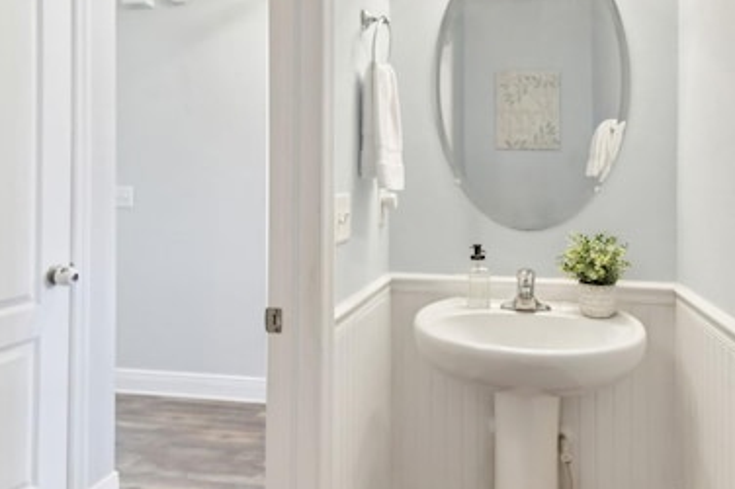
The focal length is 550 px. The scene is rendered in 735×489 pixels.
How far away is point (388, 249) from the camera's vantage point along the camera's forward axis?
182cm

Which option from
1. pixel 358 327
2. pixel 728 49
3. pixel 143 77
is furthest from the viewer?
pixel 143 77

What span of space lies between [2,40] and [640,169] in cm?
193

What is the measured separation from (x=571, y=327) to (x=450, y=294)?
401mm

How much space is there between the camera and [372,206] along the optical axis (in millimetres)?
1618

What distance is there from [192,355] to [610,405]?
2.42 m

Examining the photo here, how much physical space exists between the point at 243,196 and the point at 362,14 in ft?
6.10

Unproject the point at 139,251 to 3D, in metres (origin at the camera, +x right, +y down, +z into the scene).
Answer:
(-1.26, 0.02, 3.41)

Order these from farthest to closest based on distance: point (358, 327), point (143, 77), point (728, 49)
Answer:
1. point (143, 77)
2. point (358, 327)
3. point (728, 49)

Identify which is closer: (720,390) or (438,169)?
(720,390)

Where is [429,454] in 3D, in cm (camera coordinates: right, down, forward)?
(21, 67, 181)

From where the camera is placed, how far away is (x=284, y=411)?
123 centimetres

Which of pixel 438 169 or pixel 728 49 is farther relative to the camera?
pixel 438 169

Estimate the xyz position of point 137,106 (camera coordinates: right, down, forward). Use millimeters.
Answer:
(-1262, -792, 3325)

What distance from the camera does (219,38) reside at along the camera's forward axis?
3.13 metres

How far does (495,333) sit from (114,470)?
1677 mm

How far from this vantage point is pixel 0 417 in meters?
1.85

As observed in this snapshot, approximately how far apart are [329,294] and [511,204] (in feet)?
2.55

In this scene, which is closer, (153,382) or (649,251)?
(649,251)

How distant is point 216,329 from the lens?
10.9 ft

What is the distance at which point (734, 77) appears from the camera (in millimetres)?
1080

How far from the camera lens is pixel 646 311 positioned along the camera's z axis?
159 centimetres

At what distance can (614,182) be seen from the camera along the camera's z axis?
5.35ft
